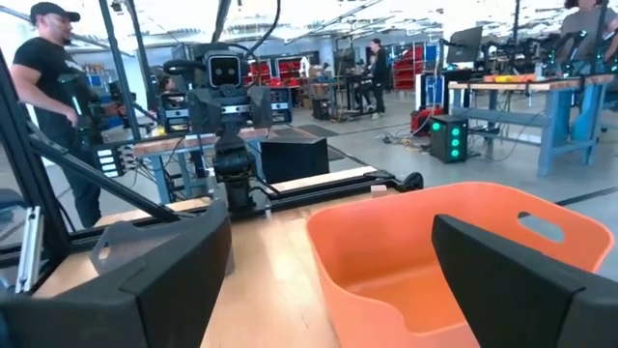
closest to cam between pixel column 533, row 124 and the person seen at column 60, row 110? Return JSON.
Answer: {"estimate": "person seen at column 60, row 110"}
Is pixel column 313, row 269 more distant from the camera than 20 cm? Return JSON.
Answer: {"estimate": true}
